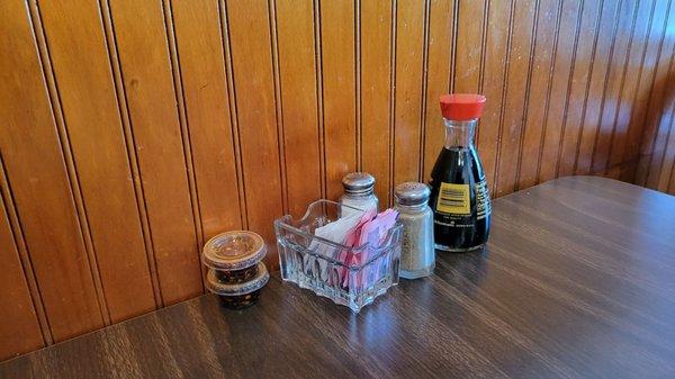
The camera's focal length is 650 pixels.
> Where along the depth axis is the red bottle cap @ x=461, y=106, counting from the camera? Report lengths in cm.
Roughly 53.5 centimeters from the viewpoint.
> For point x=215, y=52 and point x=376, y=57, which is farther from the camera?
The more distant is point x=376, y=57.
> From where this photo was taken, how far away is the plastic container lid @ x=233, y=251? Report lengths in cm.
It's roughly 51.7 centimeters from the lens.
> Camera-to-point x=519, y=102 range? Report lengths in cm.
I'd say 68.5 centimeters.
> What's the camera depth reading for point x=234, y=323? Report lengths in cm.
The camera is 49.4 centimeters from point x=234, y=323.
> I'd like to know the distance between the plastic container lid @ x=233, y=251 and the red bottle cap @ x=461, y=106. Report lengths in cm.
Roughly 22.2 centimeters in a straight line.
